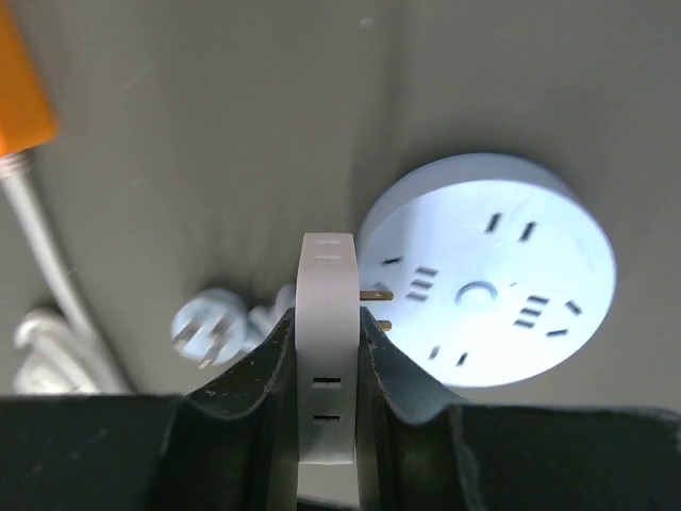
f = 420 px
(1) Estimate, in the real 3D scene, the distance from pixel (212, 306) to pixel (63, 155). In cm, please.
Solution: 10.1 cm
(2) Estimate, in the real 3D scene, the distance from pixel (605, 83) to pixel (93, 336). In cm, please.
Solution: 28.7 cm
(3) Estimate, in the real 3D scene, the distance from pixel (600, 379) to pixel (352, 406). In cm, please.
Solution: 17.4 cm
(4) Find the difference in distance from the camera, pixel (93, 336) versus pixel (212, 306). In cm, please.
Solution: 3.7 cm
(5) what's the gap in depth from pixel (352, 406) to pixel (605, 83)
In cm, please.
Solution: 3.8 cm
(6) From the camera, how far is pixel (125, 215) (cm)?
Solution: 21.1 cm
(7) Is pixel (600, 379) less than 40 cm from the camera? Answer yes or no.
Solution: Yes
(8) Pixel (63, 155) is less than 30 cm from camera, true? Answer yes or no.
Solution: Yes
